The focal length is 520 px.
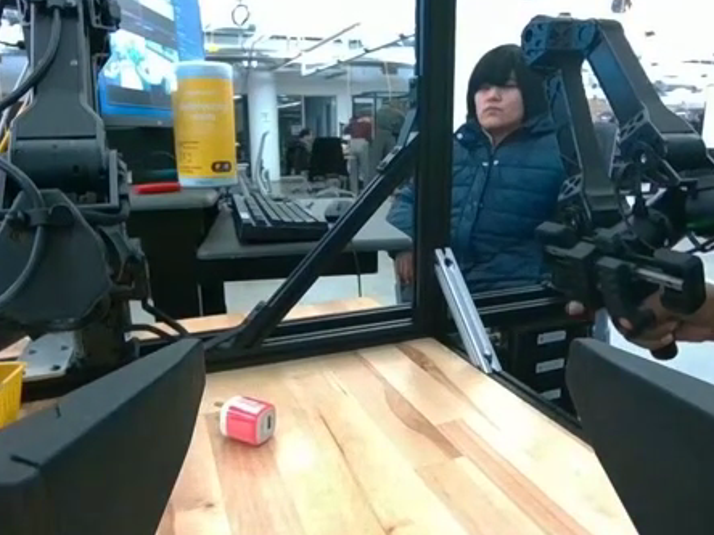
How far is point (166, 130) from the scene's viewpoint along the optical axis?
3.274 feet

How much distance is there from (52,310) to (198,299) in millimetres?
572

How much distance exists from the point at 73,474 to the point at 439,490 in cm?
33.2

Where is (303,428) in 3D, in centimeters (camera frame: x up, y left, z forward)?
(-13.4, 4.5, 43.2)

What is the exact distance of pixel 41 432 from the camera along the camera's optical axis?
64mm

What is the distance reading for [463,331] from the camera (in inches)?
22.29

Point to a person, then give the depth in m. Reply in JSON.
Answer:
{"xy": [507, 182], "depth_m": 1.310}

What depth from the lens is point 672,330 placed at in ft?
1.472

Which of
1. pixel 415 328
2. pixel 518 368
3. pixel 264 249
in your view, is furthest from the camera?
pixel 264 249

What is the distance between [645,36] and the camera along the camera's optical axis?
4.123 meters

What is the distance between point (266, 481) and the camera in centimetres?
36.4

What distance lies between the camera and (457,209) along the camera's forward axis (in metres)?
1.369

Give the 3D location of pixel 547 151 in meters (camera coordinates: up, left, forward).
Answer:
(0.285, -0.467, 1.289)

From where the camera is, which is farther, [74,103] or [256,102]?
[256,102]

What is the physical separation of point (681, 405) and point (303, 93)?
417.1 cm

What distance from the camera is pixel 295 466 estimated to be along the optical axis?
14.99 inches

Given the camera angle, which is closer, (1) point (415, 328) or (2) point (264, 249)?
(1) point (415, 328)

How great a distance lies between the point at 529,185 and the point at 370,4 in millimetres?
3109
